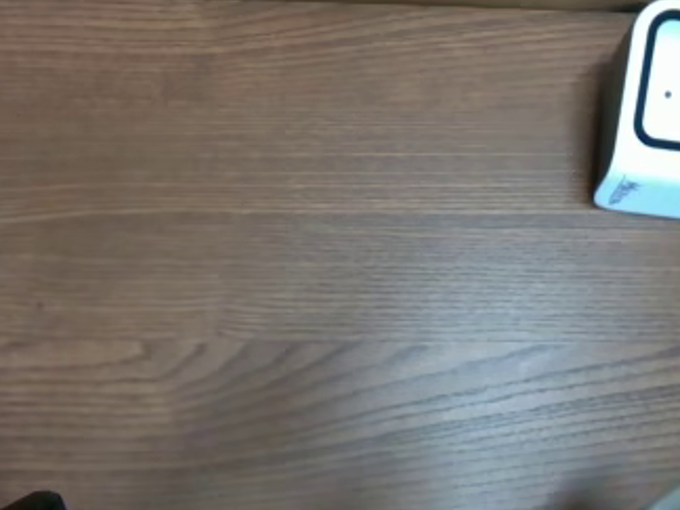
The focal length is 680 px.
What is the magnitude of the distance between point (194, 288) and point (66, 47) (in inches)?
8.08

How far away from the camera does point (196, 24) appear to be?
525 millimetres

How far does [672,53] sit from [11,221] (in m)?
0.45

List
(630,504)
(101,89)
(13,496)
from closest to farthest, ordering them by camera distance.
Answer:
(630,504) → (13,496) → (101,89)

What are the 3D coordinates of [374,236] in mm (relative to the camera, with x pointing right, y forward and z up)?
(26, 476, 13)

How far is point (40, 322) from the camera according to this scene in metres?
0.48

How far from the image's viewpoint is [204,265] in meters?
0.48

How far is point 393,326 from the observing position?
460mm

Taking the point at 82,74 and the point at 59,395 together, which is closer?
the point at 59,395

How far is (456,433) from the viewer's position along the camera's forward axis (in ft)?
1.44

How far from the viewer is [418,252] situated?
0.47 m

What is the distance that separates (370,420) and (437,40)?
28.1 centimetres

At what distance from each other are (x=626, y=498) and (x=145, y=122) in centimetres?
42.0

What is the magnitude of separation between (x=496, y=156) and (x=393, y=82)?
0.304 feet

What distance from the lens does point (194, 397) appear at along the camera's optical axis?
457mm

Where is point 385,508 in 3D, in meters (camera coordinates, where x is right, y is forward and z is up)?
(0.030, 0.431, -0.164)

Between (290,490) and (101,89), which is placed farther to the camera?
(101,89)

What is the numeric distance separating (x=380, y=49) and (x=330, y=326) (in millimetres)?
209

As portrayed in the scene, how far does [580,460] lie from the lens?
428mm

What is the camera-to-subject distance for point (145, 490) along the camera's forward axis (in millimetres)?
445

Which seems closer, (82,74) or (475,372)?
(475,372)

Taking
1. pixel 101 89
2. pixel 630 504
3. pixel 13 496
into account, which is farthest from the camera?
pixel 101 89

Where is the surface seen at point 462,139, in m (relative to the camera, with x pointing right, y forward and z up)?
(0.090, 0.490, 0.083)
